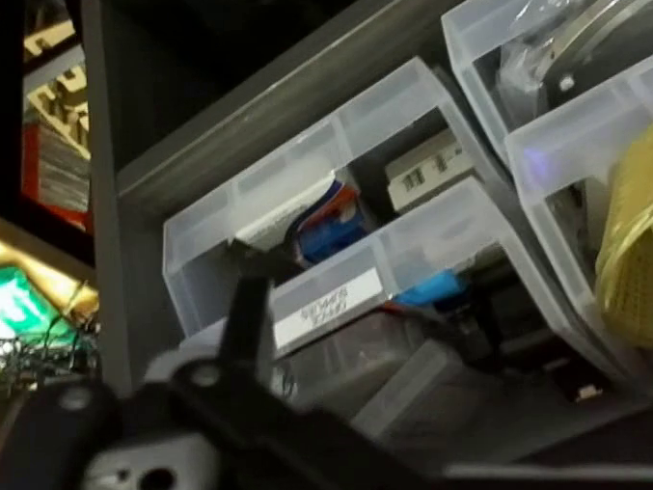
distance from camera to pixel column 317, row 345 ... 54.3 centimetres
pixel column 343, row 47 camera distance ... 52.1 centimetres
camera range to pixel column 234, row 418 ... 10.4 centimetres
